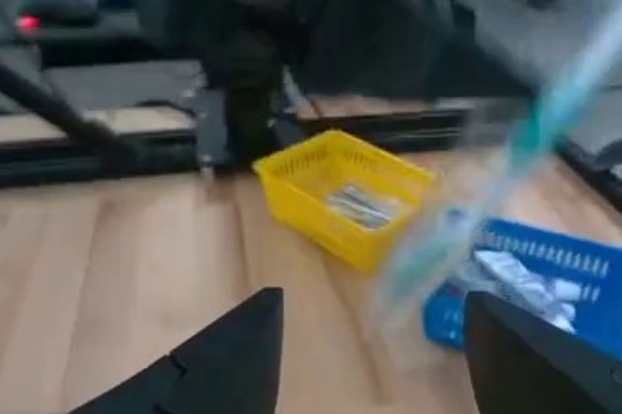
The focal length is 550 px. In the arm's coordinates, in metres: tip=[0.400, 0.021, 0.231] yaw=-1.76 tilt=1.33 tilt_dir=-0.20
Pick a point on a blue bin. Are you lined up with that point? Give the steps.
Blue bin: at (600, 265)
Going straight down, the gripper lands: below the picture
Error right in the picture ≈ 0.205 m
Error up in the picture ≈ 0.255 m
Picture right, in the arm's axes = (cos(yaw), sin(yaw)) = (cos(-1.76), sin(-1.76)) = (-0.188, -0.982)
Picture up, in the arm's axes = (-sin(yaw), cos(yaw)) = (0.982, -0.188)
Move = error right × picture right + error up × picture up = 0.205 × (-0.188, -0.982) + 0.255 × (0.982, -0.188) = (0.212, -0.249) m
New position = tip + move = (0.400, 0.021) + (0.212, -0.249) = (0.612, -0.228) m
Distance to move = √(0.212² + (-0.249)²) = 0.327 m
Lined up (within 0.02 m)? 0.327 ≥ 0.02, so no
